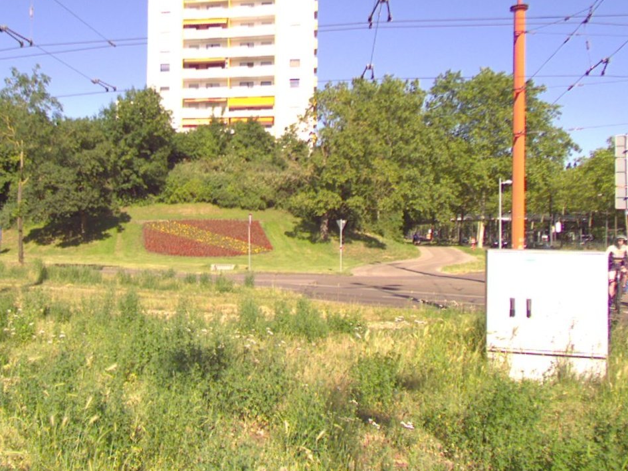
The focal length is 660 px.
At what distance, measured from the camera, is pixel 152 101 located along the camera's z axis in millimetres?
51877

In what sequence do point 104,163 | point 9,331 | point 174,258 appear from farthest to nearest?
1. point 104,163
2. point 174,258
3. point 9,331

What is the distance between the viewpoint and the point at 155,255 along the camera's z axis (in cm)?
4269

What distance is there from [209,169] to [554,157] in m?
36.2

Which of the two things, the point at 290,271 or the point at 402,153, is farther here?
the point at 402,153

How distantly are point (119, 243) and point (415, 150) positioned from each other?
1470 inches

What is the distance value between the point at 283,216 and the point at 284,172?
6.88 meters

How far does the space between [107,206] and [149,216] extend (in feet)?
17.2

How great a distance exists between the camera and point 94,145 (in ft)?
146

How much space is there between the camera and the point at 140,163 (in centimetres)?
5159

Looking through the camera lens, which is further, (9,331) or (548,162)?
(548,162)

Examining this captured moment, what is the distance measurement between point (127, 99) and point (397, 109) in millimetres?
35333

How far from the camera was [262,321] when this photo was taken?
9874 millimetres

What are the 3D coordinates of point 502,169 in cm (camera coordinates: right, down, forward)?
(1874, -660, 7294)

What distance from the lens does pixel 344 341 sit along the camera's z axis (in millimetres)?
9723

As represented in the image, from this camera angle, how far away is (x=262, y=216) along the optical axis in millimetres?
53253

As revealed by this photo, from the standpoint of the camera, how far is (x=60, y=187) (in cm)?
4132

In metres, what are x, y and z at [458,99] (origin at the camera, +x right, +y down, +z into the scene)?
(15.14, -14.35, 76.08)

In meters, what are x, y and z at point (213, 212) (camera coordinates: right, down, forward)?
(-8.09, -1.81, 53.08)

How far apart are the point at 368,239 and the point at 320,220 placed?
16.4 feet

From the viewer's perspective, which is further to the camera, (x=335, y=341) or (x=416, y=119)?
(x=416, y=119)

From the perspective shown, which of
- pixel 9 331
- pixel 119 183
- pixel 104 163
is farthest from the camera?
pixel 104 163

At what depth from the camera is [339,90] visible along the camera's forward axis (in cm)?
5016
